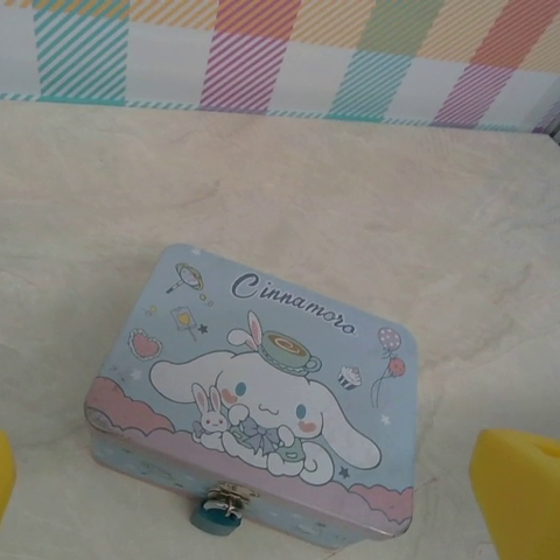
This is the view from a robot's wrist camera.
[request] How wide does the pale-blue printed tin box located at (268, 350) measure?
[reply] About 17.2 centimetres.
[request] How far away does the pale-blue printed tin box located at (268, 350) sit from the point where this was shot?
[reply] About 26.4 centimetres.
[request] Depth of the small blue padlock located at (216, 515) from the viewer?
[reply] About 24.9 centimetres.
